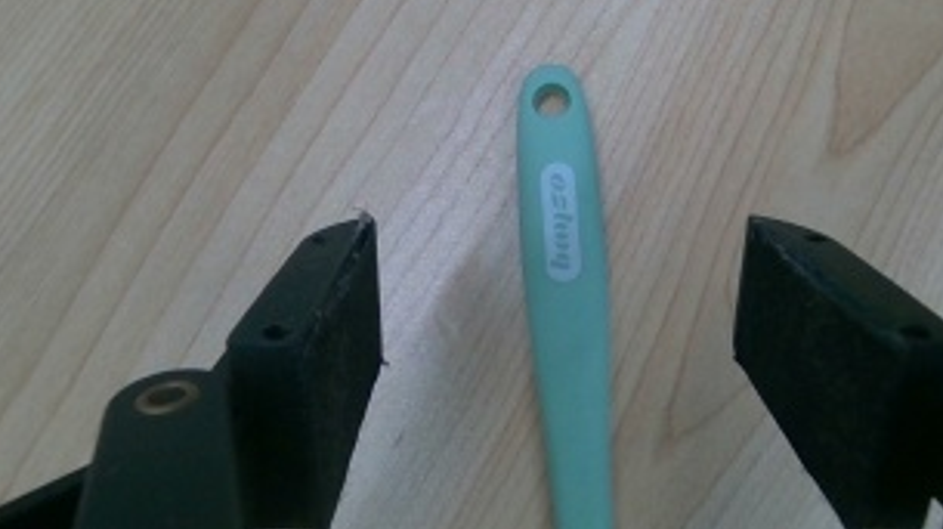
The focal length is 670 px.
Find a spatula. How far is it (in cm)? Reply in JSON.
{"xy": [570, 307], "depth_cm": 13.8}
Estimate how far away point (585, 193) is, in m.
0.141
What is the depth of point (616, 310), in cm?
14.5
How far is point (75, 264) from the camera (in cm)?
15.7
